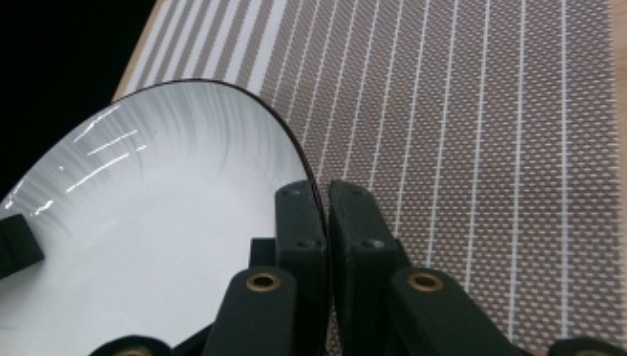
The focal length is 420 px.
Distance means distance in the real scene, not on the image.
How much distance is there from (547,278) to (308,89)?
0.133 meters

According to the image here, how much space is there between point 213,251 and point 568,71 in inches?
5.56

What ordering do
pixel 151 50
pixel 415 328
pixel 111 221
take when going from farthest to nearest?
pixel 151 50 > pixel 111 221 > pixel 415 328

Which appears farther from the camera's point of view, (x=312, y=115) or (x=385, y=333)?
(x=312, y=115)

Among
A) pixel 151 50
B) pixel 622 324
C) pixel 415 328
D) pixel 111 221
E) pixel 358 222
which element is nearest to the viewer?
pixel 415 328

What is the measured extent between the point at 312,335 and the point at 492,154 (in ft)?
0.323

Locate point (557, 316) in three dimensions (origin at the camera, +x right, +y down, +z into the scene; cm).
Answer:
(6.6, 3.8, 11.6)

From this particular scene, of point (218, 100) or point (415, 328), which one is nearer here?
point (415, 328)

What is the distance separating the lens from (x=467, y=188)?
0.145m

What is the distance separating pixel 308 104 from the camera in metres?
0.204

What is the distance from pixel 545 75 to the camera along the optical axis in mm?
148

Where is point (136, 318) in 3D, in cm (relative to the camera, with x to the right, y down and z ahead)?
(-7.3, 5.8, 16.5)

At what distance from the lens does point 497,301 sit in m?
0.125

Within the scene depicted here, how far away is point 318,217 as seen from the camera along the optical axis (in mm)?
88

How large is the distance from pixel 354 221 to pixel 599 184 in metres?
0.085

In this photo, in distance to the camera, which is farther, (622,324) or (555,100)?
(555,100)

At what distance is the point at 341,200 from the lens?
0.094 meters

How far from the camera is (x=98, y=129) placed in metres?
0.176

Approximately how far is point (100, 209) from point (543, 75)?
7.33 inches

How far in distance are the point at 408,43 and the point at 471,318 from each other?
149mm

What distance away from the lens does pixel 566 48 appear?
148 millimetres

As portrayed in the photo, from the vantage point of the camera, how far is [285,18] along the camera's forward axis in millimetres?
246

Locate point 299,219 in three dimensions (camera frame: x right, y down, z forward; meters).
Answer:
(-0.003, 0.009, 0.086)
